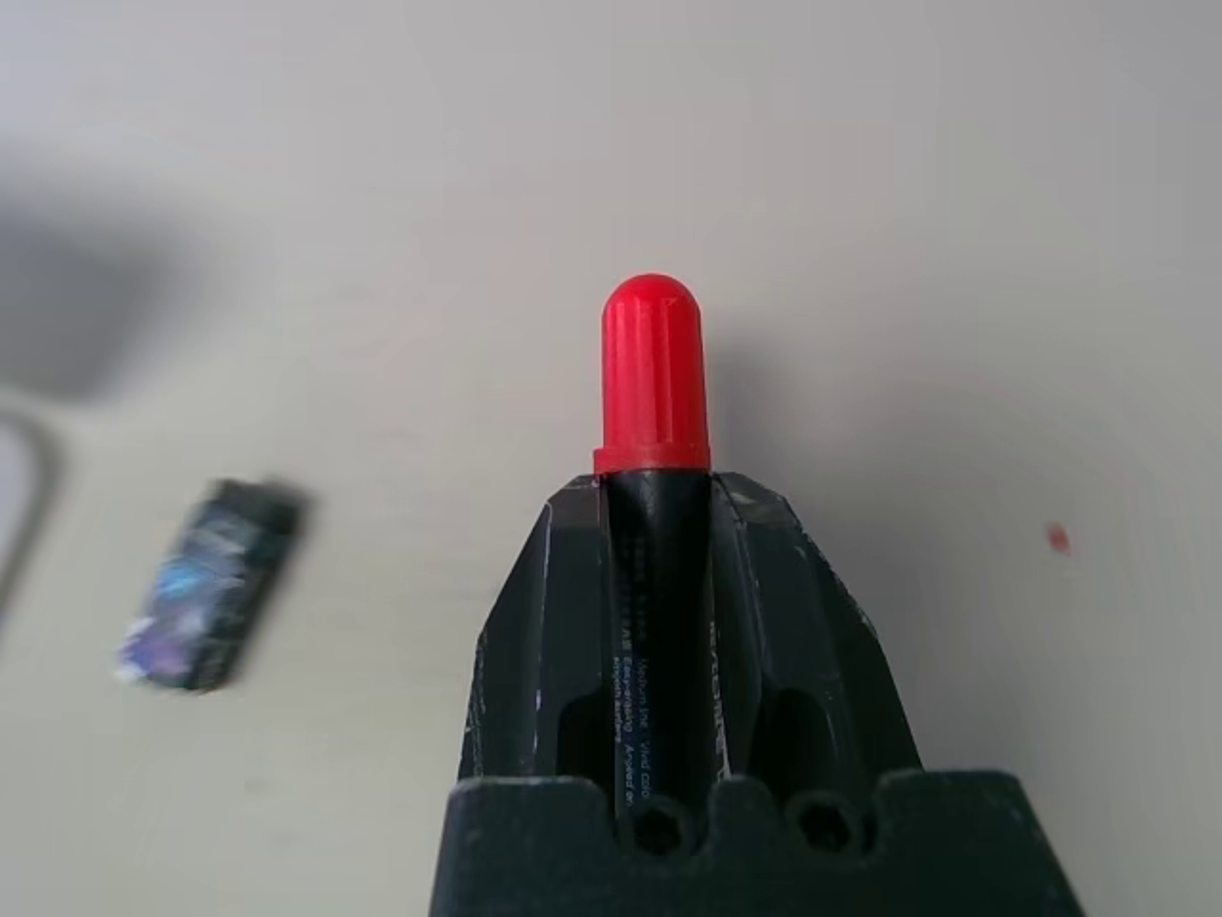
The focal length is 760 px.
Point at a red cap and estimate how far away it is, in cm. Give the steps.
Location: (655, 425)
Edge pixels: (604, 374), (703, 374)
Size in the image = 703 − 604 = 99 px
Real size ≈ 1.6 cm
Distance = focal length × real size ÷ size in the image = 760 × 1.6 ÷ 99 = 12.3 cm
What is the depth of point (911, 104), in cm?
19.0
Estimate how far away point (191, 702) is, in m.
0.168
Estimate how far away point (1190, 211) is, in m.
0.179
